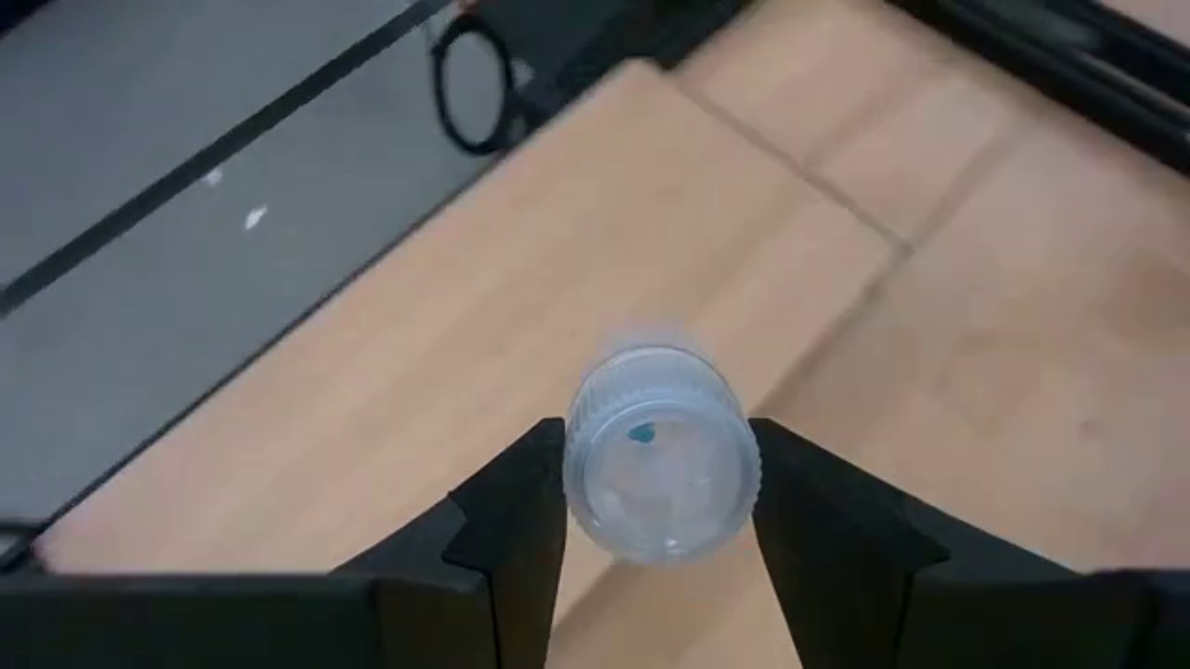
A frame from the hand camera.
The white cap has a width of 0.03 m.
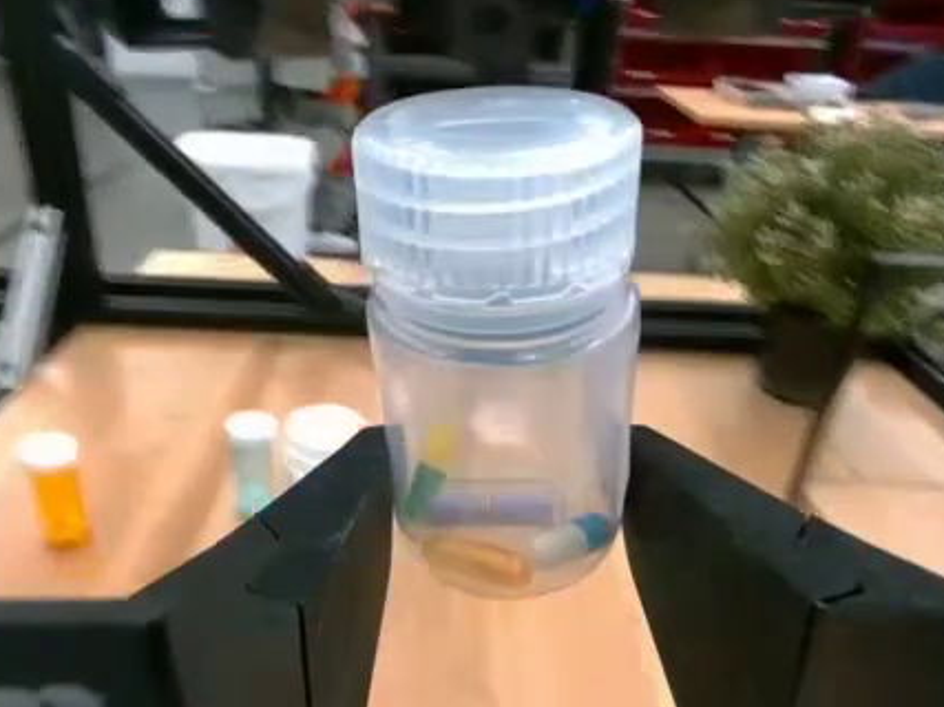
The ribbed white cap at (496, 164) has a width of 0.03 m.
